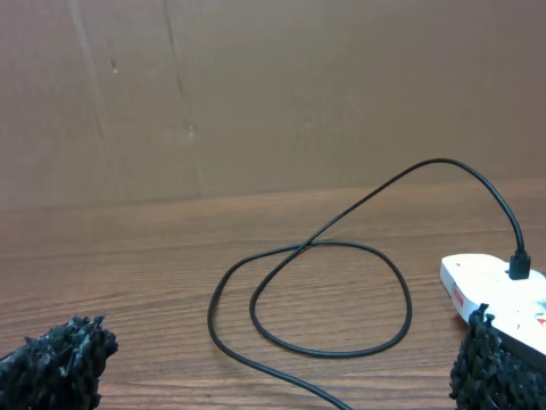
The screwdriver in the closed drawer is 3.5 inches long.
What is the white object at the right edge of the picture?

It is a white plastic device, possibly a power strip or adapter, with a black cable plugged into it.

Seen from the camera, which is farther off, the spot at pixel (267, 150) or the spot at pixel (263, 278)?

the spot at pixel (267, 150)

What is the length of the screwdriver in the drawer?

3.5 inches

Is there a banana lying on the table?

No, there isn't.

Camera distance of the point at pixel (504, 289) in meters?

0.283 meters

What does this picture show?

A black cable lies looped on a wooden surface, plugged into a white device, with two rough black gripper fingertips at the lower edges.

